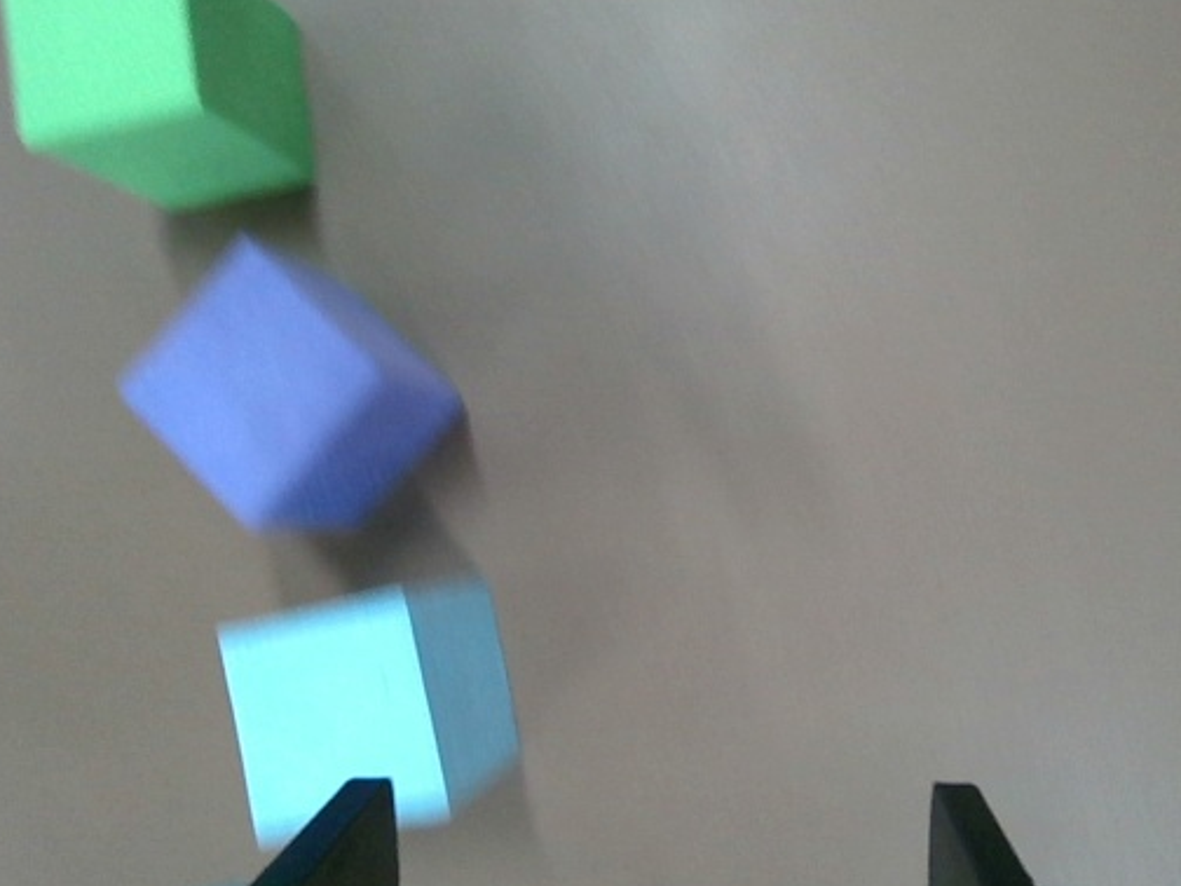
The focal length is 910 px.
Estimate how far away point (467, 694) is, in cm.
28.1
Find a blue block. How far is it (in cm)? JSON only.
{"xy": [277, 385], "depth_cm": 26.0}
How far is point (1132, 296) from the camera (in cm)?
29.1
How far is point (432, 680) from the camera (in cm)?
26.0
